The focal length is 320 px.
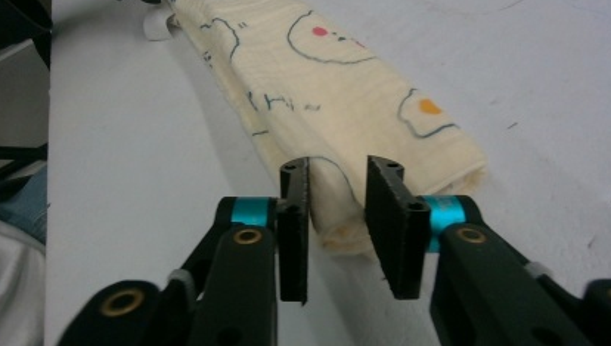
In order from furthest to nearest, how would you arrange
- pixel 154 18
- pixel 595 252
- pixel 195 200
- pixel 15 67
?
pixel 15 67
pixel 154 18
pixel 195 200
pixel 595 252

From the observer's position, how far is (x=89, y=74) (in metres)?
0.27

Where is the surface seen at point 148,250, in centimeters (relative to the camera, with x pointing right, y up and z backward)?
(-7.6, -3.7, -15.3)

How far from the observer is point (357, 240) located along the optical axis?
104 mm

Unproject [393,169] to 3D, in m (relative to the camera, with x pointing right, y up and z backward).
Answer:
(0.025, 0.001, -0.091)

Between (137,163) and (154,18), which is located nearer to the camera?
(137,163)

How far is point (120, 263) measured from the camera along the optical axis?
154 millimetres

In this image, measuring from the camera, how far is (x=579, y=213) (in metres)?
0.11

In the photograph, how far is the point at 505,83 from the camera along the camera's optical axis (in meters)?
0.15

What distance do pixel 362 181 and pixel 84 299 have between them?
0.14 meters

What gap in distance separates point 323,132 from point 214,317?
9.6 cm

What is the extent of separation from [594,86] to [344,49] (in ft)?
0.36

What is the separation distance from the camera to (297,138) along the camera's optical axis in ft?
0.42

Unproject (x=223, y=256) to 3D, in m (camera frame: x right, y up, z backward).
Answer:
(-0.016, -0.016, -0.061)

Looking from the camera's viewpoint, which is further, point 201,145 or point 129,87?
point 129,87

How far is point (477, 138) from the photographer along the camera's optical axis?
135mm

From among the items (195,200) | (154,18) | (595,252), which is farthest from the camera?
(154,18)

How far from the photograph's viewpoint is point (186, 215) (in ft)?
0.52

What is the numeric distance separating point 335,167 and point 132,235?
11.6 cm

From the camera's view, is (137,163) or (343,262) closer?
(343,262)

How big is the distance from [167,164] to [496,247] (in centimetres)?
16.7

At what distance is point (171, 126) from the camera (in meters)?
0.20

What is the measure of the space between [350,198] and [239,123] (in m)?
0.10
